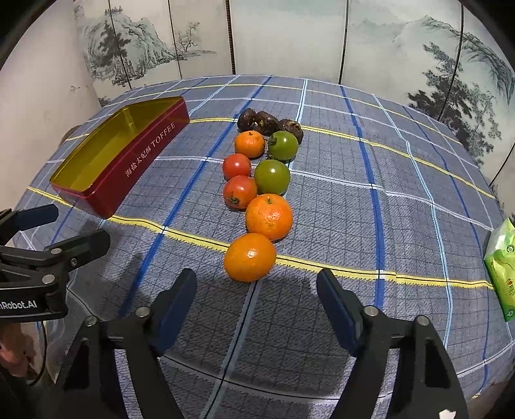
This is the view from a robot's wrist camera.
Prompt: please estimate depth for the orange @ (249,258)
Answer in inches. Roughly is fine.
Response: 5 inches.

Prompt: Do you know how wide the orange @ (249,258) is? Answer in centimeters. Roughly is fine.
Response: 4 centimeters.

